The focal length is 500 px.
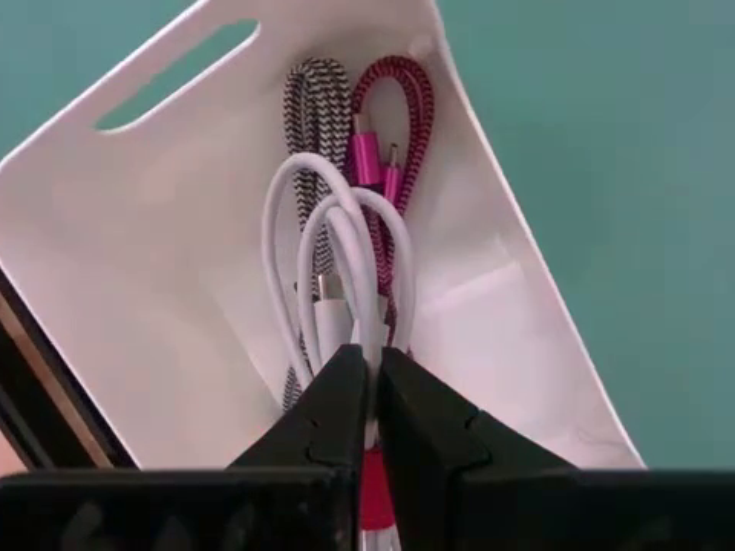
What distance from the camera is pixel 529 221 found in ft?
0.630

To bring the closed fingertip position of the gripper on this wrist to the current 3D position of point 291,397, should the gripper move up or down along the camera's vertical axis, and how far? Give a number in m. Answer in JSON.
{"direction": "down", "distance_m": 0.035}

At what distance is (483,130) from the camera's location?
0.182m

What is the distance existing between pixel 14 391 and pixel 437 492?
265 mm

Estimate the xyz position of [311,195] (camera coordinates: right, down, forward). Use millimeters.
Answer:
(-20, -29, 178)

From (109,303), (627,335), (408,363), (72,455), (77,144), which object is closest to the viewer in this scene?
(408,363)

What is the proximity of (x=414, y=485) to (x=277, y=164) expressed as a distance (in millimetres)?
148

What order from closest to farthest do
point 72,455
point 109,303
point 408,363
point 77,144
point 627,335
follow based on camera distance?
point 408,363, point 77,144, point 109,303, point 627,335, point 72,455

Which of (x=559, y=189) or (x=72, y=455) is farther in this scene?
(x=72, y=455)

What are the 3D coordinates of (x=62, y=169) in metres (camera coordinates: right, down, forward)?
(-0.092, -0.032, 0.142)

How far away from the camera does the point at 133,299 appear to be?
7.06 inches

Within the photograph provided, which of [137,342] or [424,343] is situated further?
[424,343]

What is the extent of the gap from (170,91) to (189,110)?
0.015 meters

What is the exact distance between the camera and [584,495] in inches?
1.45

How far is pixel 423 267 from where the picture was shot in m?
0.201

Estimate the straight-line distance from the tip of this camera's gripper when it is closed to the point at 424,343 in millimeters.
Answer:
104

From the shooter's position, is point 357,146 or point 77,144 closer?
point 77,144

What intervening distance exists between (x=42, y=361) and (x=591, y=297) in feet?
0.871

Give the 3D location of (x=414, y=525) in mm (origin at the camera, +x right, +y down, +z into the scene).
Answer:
(7, 39, 77)

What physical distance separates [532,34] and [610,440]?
162mm

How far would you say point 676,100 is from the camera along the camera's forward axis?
0.173m

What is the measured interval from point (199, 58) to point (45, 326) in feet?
0.378

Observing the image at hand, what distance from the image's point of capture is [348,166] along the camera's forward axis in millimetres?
179

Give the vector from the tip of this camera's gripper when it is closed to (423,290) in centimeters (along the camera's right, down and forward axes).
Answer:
(2.1, -1.4, 9.4)

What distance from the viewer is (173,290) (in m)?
0.207

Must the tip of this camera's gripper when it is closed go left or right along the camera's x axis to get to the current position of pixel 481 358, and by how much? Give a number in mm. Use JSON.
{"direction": "right", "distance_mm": 46}

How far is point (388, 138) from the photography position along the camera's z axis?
185 millimetres
